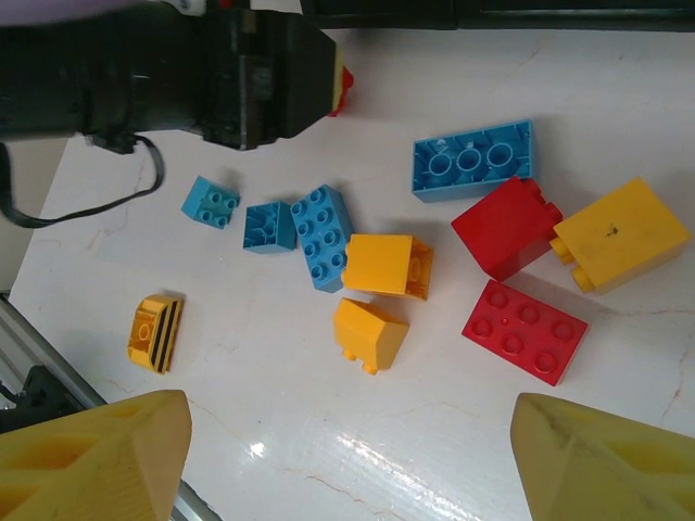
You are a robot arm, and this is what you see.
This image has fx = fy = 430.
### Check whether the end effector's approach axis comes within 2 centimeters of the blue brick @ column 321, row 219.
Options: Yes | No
No

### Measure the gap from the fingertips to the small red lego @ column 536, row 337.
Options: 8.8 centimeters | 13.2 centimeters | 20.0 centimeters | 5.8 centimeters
13.2 centimeters

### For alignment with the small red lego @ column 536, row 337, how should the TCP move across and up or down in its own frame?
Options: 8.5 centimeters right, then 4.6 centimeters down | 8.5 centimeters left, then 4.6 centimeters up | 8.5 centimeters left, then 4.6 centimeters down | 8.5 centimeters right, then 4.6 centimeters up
8.5 centimeters right, then 4.6 centimeters down

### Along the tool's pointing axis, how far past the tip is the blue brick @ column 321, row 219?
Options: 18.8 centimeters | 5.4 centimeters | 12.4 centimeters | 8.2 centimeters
18.8 centimeters

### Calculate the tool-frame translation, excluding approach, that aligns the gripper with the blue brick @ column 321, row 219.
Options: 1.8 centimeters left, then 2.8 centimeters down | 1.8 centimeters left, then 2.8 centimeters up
1.8 centimeters left, then 2.8 centimeters down

